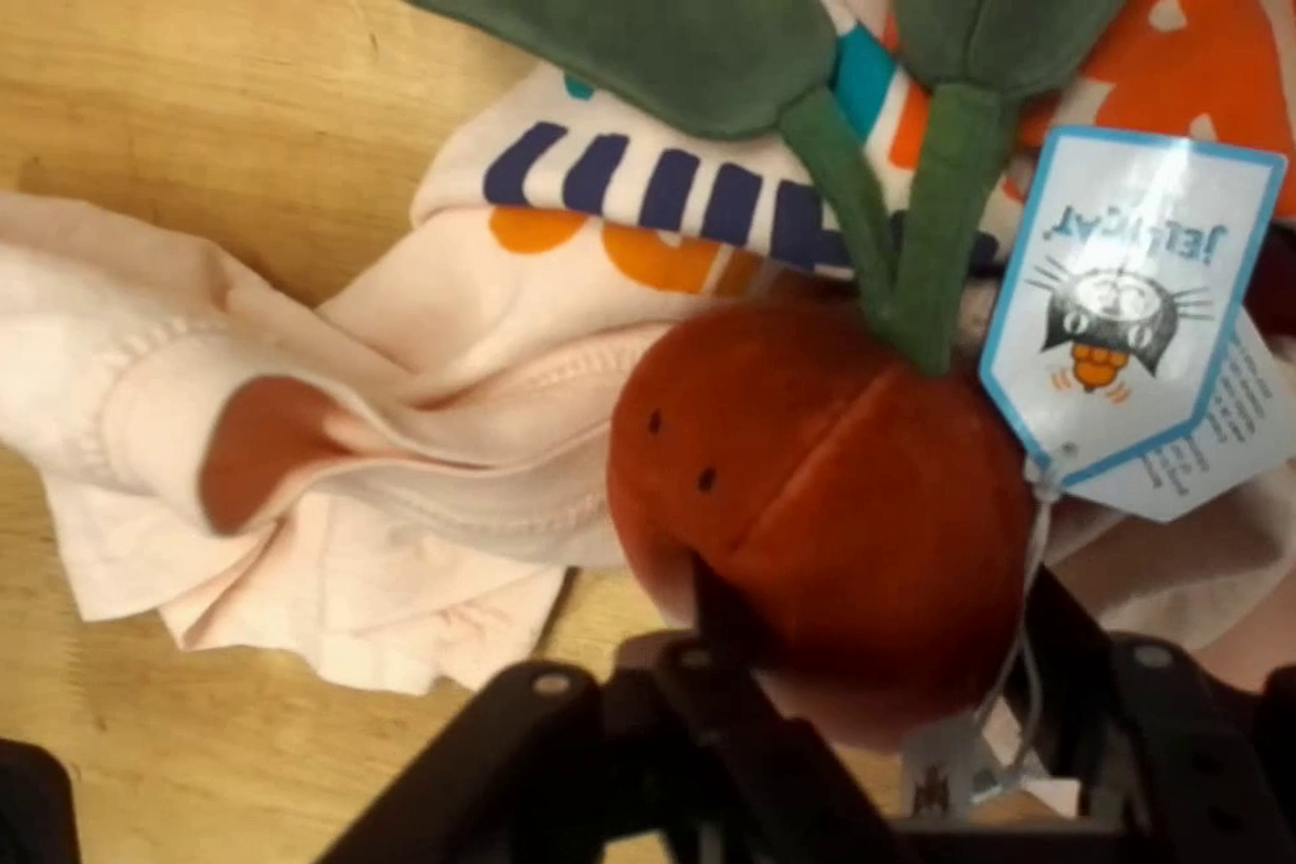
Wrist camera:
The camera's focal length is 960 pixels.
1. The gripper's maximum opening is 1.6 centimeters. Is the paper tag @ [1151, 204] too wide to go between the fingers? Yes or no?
Yes.
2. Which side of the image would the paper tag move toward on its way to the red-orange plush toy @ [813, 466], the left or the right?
Left.
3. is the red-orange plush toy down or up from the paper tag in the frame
Down.
